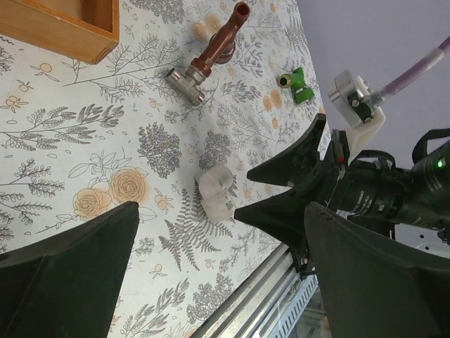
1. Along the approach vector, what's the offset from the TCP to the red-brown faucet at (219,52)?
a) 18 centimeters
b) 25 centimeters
b
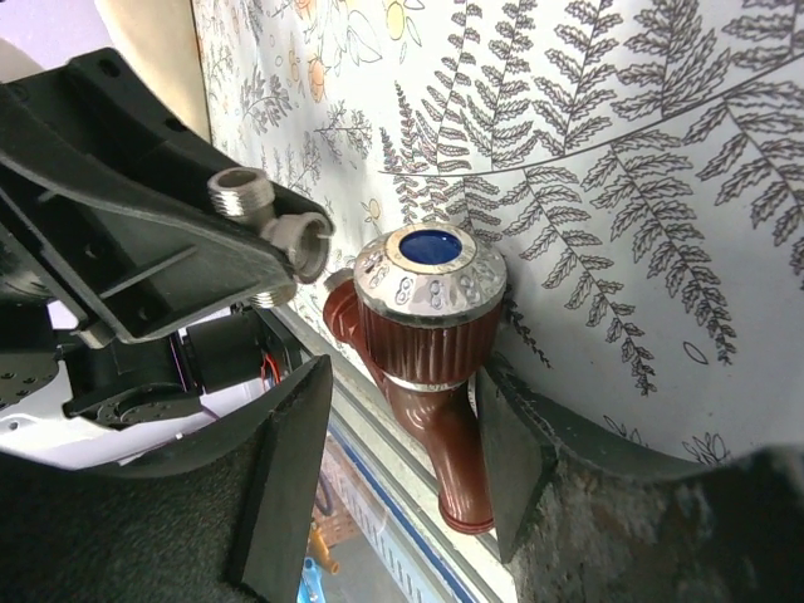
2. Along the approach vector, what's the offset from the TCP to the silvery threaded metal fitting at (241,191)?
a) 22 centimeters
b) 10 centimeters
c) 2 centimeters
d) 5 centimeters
d
